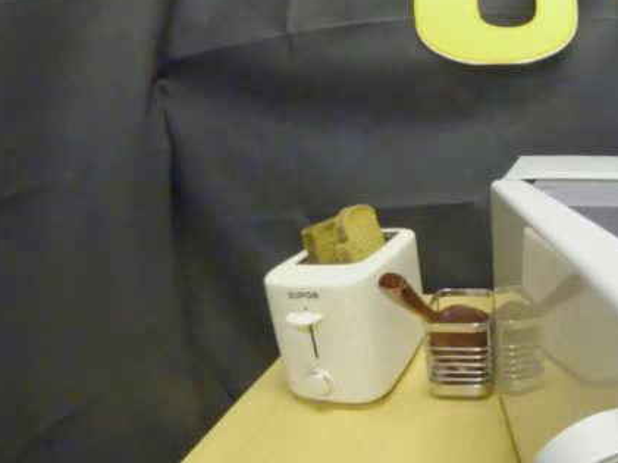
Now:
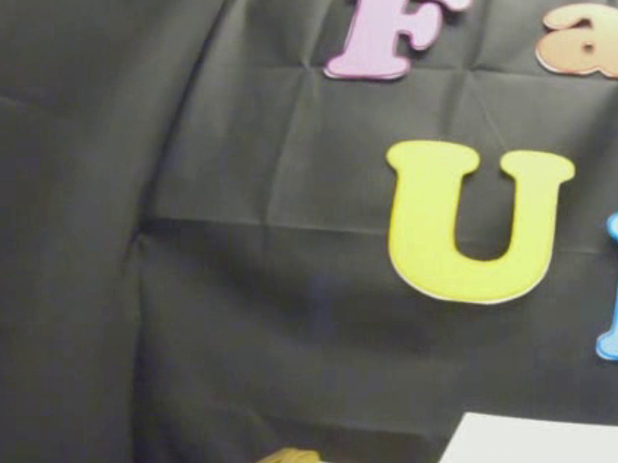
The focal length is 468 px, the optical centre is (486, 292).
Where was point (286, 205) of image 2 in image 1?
[306, 13]
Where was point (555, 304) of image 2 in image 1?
[589, 67]
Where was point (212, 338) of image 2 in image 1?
[248, 152]
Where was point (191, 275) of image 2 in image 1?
[218, 99]
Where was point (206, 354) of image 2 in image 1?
[245, 169]
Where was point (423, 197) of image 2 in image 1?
out of view
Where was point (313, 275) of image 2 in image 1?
[344, 68]
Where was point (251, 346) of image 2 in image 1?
[290, 148]
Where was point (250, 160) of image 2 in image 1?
out of view
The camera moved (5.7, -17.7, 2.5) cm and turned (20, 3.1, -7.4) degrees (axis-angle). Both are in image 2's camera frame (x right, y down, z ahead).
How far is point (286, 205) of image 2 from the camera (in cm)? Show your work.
In image 1: (306, 13)
Lens distortion: too large to triangulate
Estimated depth ≈ 79.8 cm
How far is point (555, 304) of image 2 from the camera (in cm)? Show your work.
In image 1: (589, 67)
Lens distortion: too large to triangulate
Estimated depth ≈ 82.9 cm
